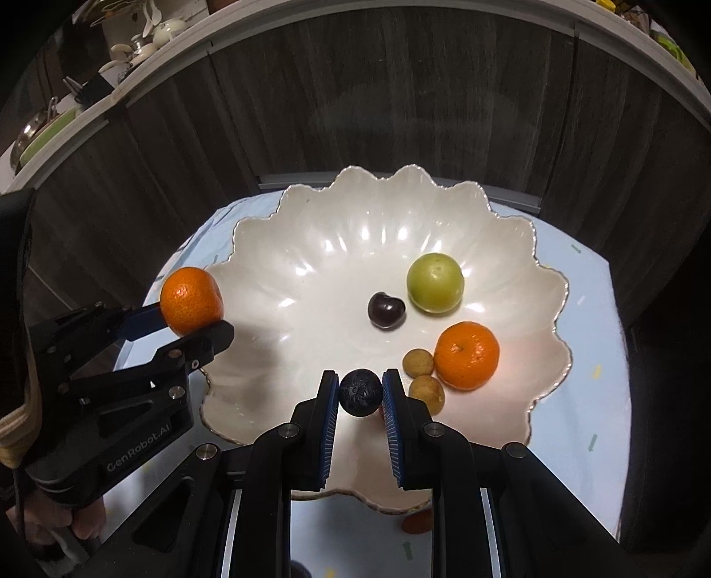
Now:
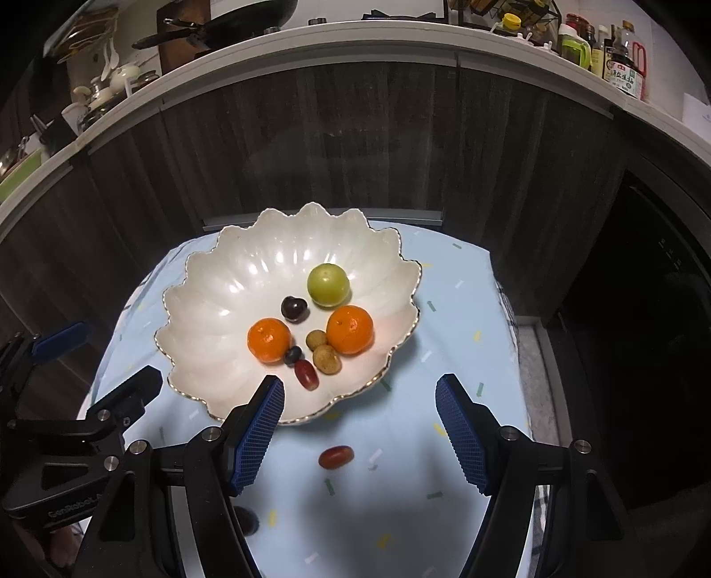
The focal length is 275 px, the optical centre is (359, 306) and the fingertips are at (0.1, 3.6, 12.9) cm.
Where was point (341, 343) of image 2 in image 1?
[459, 377]
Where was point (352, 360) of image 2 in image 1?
[463, 396]
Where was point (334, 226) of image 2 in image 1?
[440, 201]
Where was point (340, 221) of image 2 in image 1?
[450, 195]
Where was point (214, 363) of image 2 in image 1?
[269, 376]
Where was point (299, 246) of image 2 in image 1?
[390, 221]
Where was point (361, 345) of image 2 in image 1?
[483, 381]
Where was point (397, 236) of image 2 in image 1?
[531, 231]
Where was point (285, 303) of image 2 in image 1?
[375, 303]
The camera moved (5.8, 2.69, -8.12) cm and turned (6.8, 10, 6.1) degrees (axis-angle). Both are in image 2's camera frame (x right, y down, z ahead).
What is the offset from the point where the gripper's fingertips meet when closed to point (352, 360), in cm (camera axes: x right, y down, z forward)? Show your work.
In image 1: (463, 396)
Lens distortion: too large to triangulate
Estimated depth ≈ 26.6 cm
Right of the camera ≈ -0.7 cm
Down from the camera ≈ 5.4 cm
Offset = (right, down, depth) - fingertips = (-0.7, 5.4, 26.6) - (0.1, 3.6, 12.9) = (-0.8, 1.8, 13.7) cm
Between the fingers? no
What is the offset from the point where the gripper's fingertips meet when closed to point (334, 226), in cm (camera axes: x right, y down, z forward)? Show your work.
In image 1: (440, 201)
Lens distortion: too large to triangulate
Estimated depth ≈ 34.6 cm
Right of the camera ≈ -3.2 cm
Down from the camera ≈ -10.3 cm
Offset = (right, down, depth) - fingertips = (-3.2, -10.3, 34.6) - (0.1, 3.6, 12.9) = (-3.3, -13.9, 21.7) cm
Between the fingers? no
